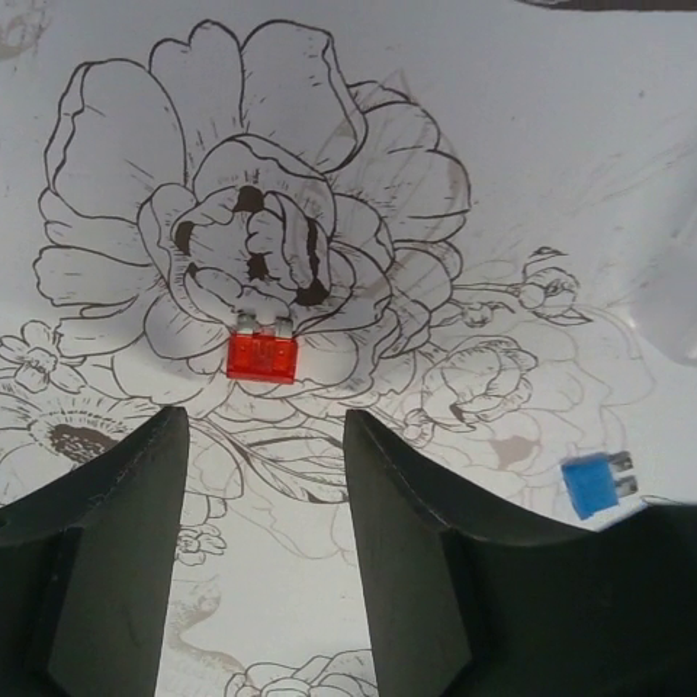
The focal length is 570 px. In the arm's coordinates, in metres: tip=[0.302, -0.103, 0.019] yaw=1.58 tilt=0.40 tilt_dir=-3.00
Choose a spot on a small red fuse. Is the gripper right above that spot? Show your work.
Small red fuse: pixel (262, 352)
Spot straight below the gripper: (251, 388)
Gap right in the picture ≈ 0.004 m
Gap up in the picture ≈ 0.014 m
Picture right, in the arm's axes = (cos(yaw), sin(yaw)) = (cos(1.58), sin(1.58)) = (-0.009, 1.000)
Picture up, in the arm's axes = (-sin(yaw), cos(yaw)) = (-1.000, -0.009)
Move = gap right × picture right + gap up × picture up = 0.004 × (-0.009, 1.000) + 0.014 × (-1.000, -0.009) = (-0.014, 0.004) m
Target = tip + move = (0.302, -0.103) + (-0.014, 0.004) = (0.288, -0.099) m
Length of the move = √((-0.014)² + 0.004²) = 0.015 m
Lined up (within 0.02 m)? 0.015 < 0.02, so yes
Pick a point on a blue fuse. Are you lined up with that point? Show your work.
Blue fuse: pixel (597, 487)
Spot straight below the gripper: (251, 388)
Gap right in the picture ≈ 0.104 m
Gap up in the picture ≈ -0.030 m
Picture right, in the arm's axes = (cos(yaw), sin(yaw)) = (cos(1.58), sin(1.58)) = (-0.009, 1.000)
Picture up, in the arm's axes = (-sin(yaw), cos(yaw)) = (-1.000, -0.009)
Move = gap right × picture right + gap up × picture up = 0.104 × (-0.009, 1.000) + (-0.030) × (-1.000, -0.009) = (0.029, 0.104) m
Target = tip + move = (0.302, -0.103) + (0.029, 0.104) = (0.331, 0.001) m
Length of the move = √(0.029² + 0.104²) = 0.108 m
Lined up (within 0.02 m)? 0.108 ≥ 0.02, so no
